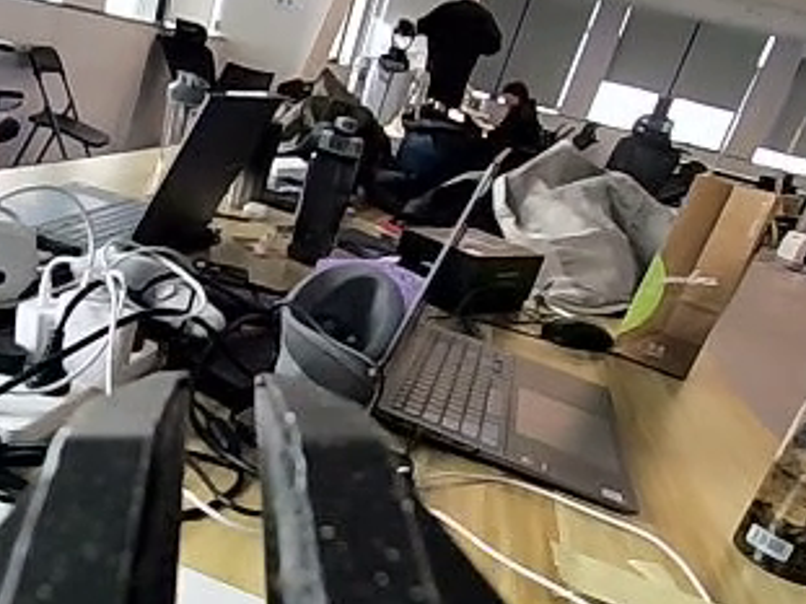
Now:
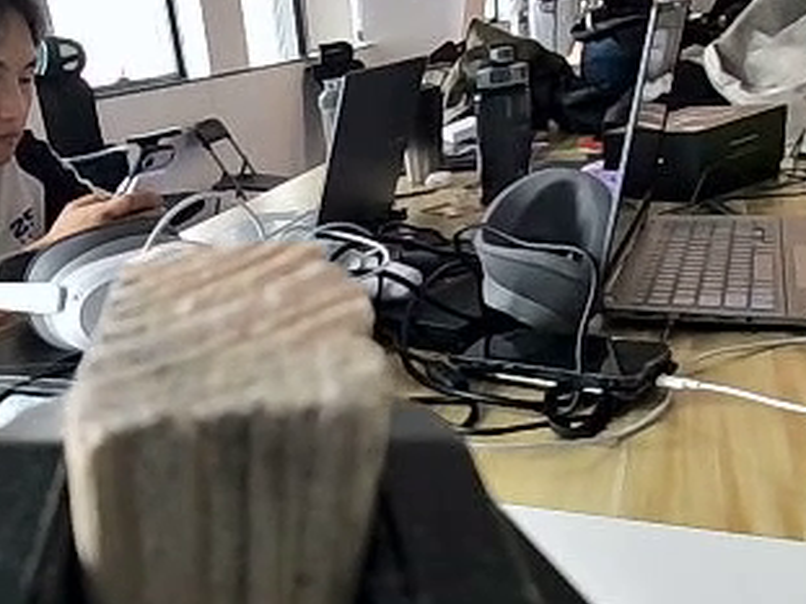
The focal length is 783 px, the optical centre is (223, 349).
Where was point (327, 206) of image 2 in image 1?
[153, 216]
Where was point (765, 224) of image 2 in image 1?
[503, 359]
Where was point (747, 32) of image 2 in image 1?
[532, 177]
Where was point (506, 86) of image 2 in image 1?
[341, 155]
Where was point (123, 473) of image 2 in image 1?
moved
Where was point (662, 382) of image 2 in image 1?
hidden
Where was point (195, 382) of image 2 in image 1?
out of view
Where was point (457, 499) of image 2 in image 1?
on the gripper
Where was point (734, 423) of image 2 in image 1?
hidden
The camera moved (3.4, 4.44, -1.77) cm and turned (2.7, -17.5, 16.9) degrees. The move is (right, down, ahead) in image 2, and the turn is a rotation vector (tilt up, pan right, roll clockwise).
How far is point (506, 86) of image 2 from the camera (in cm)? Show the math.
Match in image 1: (341, 155)
Lens distortion: small
With the camera's turn undone = (341, 155) rotated by (-2.7, 17.5, -16.9) degrees = (535, 114)
Parallax in x = 535 − 506 = 29 px
Pixels from centre = 535 − 223 = 312 px
Depth = (focal length × move right − pixels from centre × move ahead) ÷ parallax = (783 × 3.4 − 312 × (-1.77)) ÷ 29 = (2662.2 − (-552.24)) ÷ 29 = 3214.44 ÷ 29 = 110.8 cm
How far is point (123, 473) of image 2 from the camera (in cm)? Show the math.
Match in image 1: it moved, so can't triangulate
Estimated depth ≈ 6.6 cm
